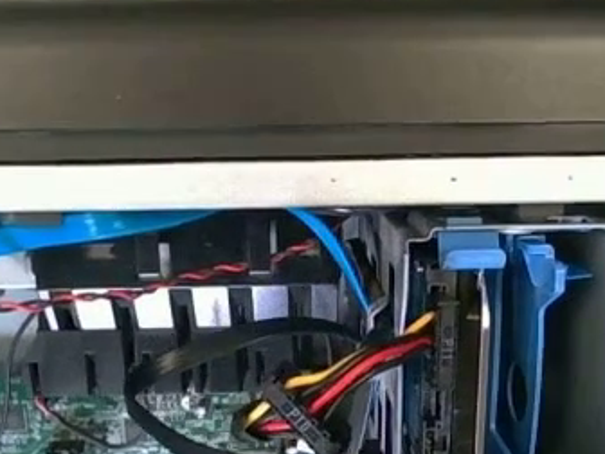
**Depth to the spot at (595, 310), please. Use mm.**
Close to 228 millimetres.

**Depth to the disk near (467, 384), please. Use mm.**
Close to 196 millimetres.

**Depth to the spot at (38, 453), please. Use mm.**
Close to 341 millimetres.

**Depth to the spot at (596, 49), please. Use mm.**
Close to 165 millimetres.

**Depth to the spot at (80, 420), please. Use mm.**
Close to 338 millimetres.

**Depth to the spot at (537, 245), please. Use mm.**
Close to 203 millimetres.

